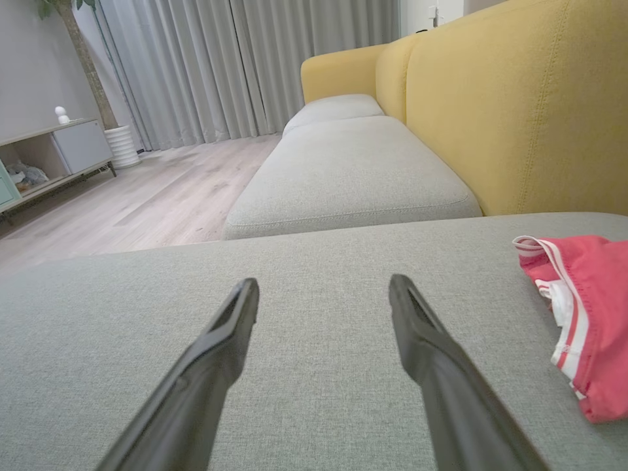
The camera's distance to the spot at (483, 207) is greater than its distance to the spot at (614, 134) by 179 millimeters.
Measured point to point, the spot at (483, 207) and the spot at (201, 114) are 3650 millimeters apart.
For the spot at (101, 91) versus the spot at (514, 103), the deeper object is the spot at (101, 91).
